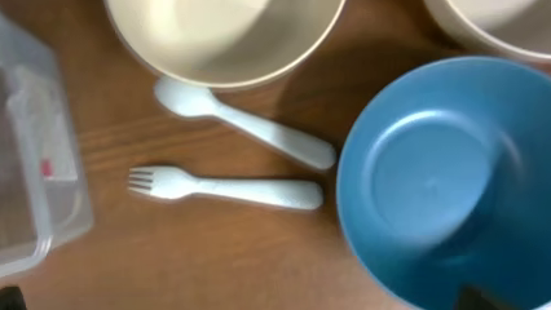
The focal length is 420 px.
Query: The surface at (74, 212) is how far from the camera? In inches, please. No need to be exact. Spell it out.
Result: Eleven inches.
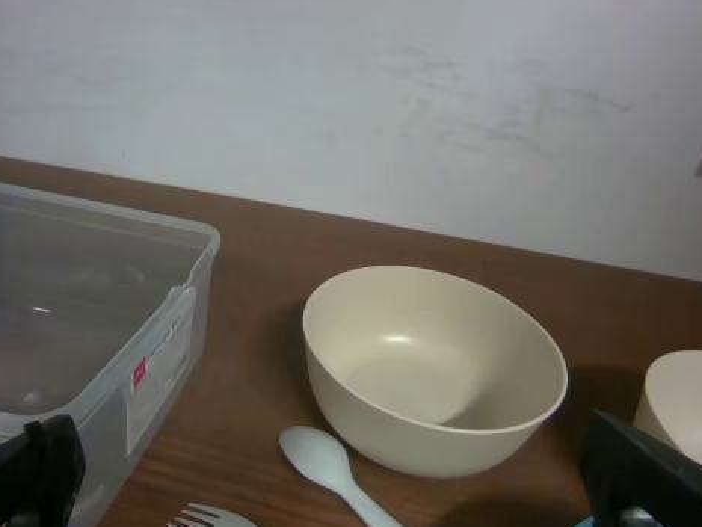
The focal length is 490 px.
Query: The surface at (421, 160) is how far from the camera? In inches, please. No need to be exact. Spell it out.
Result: Twenty-four inches.
